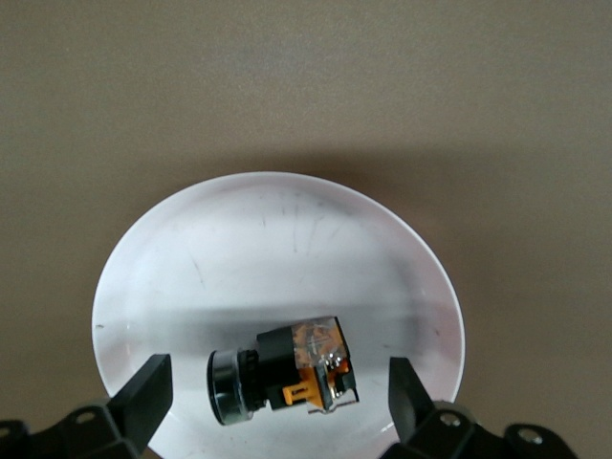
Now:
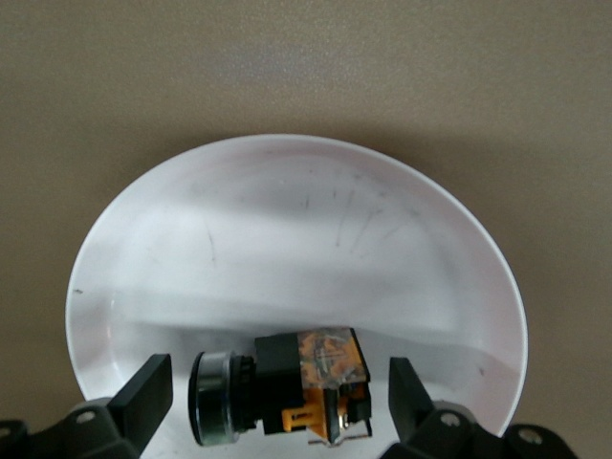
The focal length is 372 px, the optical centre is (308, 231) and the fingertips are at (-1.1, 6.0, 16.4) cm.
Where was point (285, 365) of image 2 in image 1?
[282, 352]
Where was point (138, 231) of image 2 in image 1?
[138, 271]
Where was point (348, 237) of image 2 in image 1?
[302, 243]
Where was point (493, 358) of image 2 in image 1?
[442, 319]
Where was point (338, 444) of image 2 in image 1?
[332, 410]
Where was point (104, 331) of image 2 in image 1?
[125, 351]
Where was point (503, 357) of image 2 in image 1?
[448, 317]
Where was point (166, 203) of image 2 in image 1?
[156, 244]
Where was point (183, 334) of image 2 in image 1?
[190, 342]
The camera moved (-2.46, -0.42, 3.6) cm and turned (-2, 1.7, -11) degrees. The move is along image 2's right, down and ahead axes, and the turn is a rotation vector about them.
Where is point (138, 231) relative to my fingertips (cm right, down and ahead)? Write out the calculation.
Same point in image 1: (138, 271)
Lens distortion: small
Corrected for the turn = (138, 271) rotated by (2, -1.7, 11) degrees = (121, 224)
Shift in x = 121 - 138 = -17 px
Pixels from centre = 121 - 308 = -187 px
Depth = (focal length * move right - pixels from centre * move ahead) / shift = (372 * (-2.46) - (-187) * 3.6) / (-17) = (-915.12 - (-673.2)) / (-17) = -241.92 / (-17) = 14.2 cm
Right of the camera = (x - centre x) * depth / focal length = (138 - 308) * 14.2 / 372 = -6.5 cm
Down from the camera = (y - centre y) * depth / focal length = (231 - 231) * 14.2 / 372 = 0.0 cm
From the fingertips = (right, down, depth) - fingertips = (-6.5, 0.0, 14.2) - (-1.1, 6.0, 16.4) = (-5.4, -6.0, -2.2) cm
Between the fingers? no
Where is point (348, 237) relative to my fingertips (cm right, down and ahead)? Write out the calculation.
Same point in image 1: (302, 243)
Lens distortion: small
Corrected for the turn = (302, 243) rotated by (2, -1.7, 11) degrees = (290, 228)
Shift in x = 290 - 348 = -58 px
Pixels from centre = 290 - 308 = -18 px
Depth = (focal length * move right - pixels from centre * move ahead) / shift = (372 * (-2.46) - (-18) * 3.6) / (-58) = (-915.12 - (-64.8)) / (-58) = -850.32 / (-58) = 14.7 cm
Right of the camera = (x - centre x) * depth / focal length = (348 - 308) * 14.7 / 372 = 1.6 cm
Down from the camera = (y - centre y) * depth / focal length = (237 - 231) * 14.7 / 372 = 0.2 cm
From the fingertips = (right, down, depth) - fingertips = (1.6, 0.2, 14.7) - (-1.1, 6.0, 16.4) = (2.7, -5.8, -1.7) cm
Between the fingers? no
